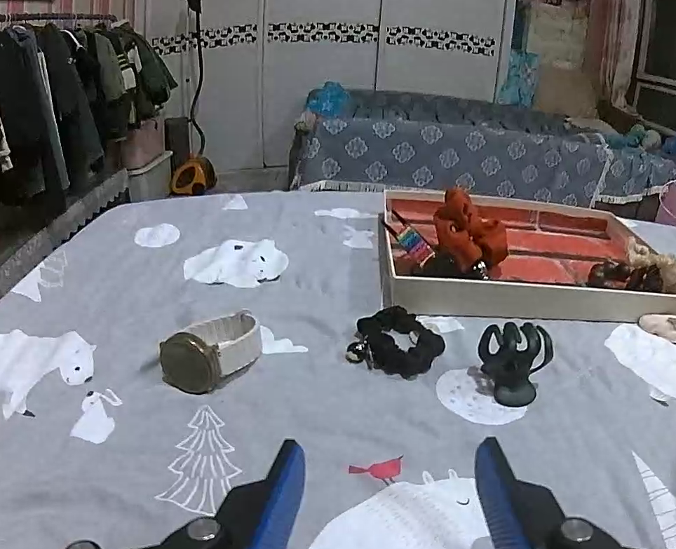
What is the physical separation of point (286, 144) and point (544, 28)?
2.522 m

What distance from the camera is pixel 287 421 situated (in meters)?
0.251

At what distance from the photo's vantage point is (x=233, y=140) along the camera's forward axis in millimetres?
3500

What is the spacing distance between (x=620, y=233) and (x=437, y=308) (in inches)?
13.84

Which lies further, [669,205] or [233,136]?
[233,136]

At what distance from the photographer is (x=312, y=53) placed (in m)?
3.210

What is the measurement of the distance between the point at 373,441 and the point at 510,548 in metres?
0.171

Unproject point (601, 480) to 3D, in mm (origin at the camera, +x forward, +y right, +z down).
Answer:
(194, 151, 116)

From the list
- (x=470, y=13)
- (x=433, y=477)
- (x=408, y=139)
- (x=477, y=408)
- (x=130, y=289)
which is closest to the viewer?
(x=433, y=477)

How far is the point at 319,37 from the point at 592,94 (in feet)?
7.947

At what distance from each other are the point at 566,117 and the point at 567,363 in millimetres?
3658

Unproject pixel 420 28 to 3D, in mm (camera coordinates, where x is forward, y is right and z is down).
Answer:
(3106, 606, -2054)

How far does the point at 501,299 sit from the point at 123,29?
8.615 feet

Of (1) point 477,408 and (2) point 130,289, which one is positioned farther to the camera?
(2) point 130,289

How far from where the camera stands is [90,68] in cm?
159.0

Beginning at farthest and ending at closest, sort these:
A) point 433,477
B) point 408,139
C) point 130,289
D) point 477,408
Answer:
1. point 408,139
2. point 130,289
3. point 477,408
4. point 433,477

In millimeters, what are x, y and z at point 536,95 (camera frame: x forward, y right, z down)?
(3286, 1668, -1633)

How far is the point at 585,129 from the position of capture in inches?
109.96

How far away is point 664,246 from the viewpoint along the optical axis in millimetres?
516

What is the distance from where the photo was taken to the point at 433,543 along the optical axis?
0.173 metres

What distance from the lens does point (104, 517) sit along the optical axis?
0.181m

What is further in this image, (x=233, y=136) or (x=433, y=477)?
(x=233, y=136)

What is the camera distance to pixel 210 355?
267 mm
